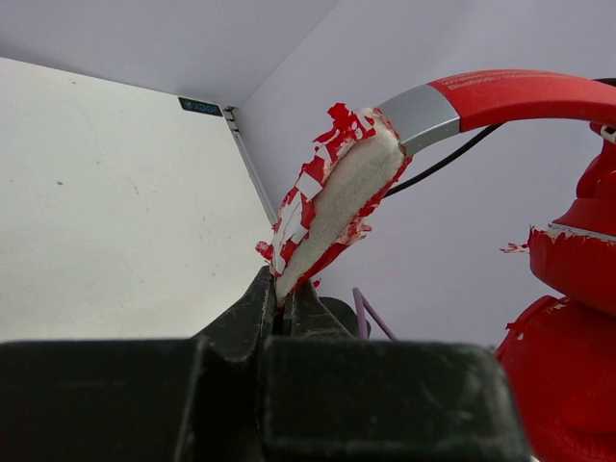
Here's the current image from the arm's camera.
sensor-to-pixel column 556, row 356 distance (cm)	15.0
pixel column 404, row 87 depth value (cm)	68.5
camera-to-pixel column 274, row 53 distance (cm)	80.6
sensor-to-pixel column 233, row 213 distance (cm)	75.2
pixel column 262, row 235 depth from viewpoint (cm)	78.4
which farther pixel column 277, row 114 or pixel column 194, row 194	pixel column 277, row 114
